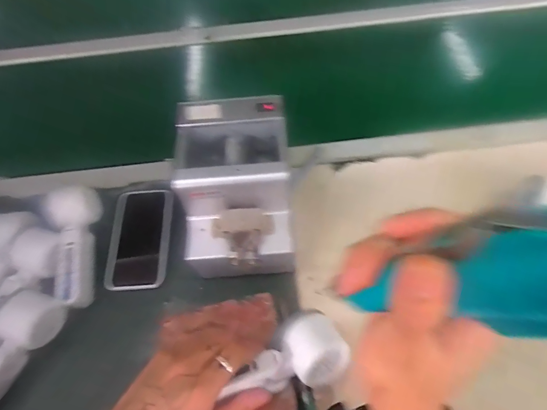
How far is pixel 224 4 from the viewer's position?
1070mm

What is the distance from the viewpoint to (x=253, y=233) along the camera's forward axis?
0.39 meters

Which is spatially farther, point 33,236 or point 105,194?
point 105,194

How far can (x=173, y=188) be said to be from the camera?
0.35 meters

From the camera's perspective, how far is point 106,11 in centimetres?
95.4

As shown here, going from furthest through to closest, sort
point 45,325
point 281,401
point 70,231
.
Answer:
1. point 70,231
2. point 45,325
3. point 281,401

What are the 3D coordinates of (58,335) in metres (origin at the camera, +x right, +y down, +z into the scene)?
(-0.274, 0.166, 0.428)

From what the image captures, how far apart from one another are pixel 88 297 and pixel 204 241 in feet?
0.59

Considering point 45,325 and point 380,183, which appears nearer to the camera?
point 45,325

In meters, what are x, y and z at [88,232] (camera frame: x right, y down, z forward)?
(-0.259, 0.038, 0.471)

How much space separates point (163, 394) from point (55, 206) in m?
0.30

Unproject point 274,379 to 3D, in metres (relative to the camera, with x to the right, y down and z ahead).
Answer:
(0.001, 0.173, 0.336)

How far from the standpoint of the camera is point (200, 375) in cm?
29.3

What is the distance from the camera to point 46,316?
0.40 m

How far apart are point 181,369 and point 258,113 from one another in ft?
0.92

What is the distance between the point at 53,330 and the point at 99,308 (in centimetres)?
5.9

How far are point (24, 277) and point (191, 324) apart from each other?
231mm

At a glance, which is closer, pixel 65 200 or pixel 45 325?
pixel 45 325

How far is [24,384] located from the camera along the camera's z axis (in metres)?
0.42

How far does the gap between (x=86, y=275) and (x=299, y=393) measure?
0.30 meters

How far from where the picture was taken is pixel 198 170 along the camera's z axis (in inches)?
14.61

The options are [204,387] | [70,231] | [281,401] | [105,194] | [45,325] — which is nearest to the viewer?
[204,387]

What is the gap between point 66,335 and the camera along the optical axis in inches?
17.28
